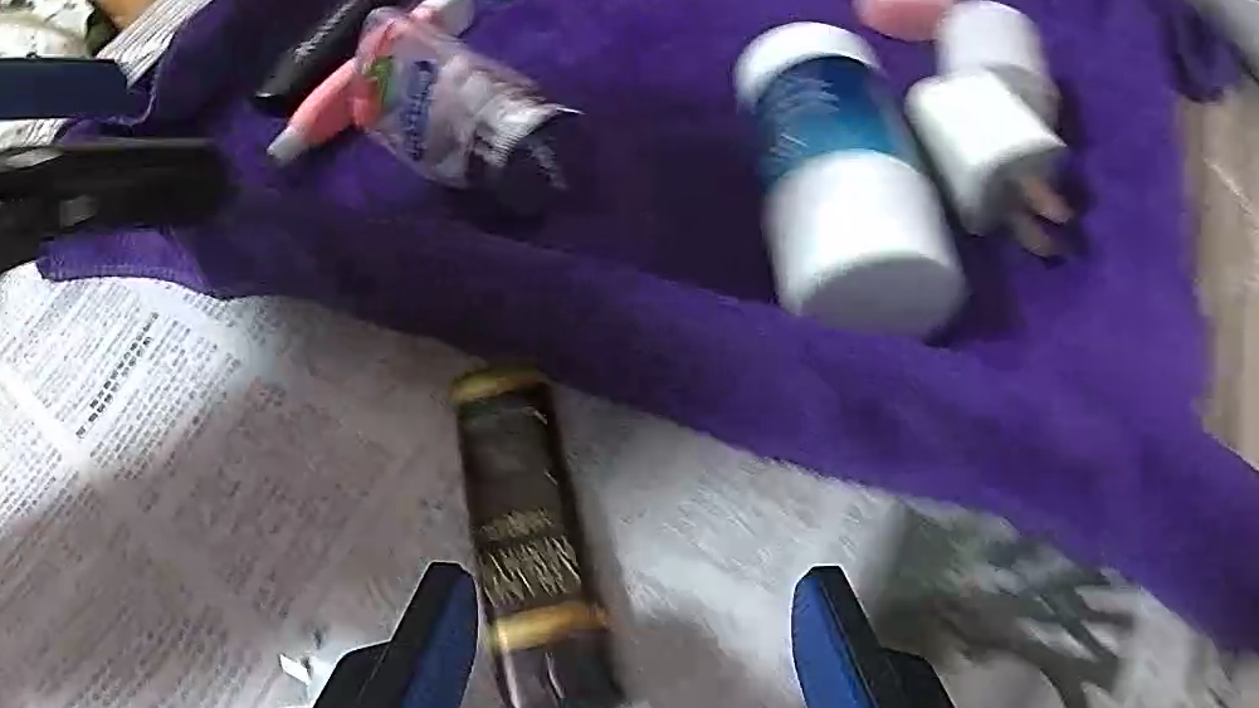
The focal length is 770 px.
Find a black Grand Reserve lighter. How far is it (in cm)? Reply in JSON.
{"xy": [543, 618], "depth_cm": 14.0}
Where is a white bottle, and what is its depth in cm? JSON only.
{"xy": [858, 232], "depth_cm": 13.6}
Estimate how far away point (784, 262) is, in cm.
15.0
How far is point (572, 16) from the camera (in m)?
0.243
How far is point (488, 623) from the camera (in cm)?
14.4
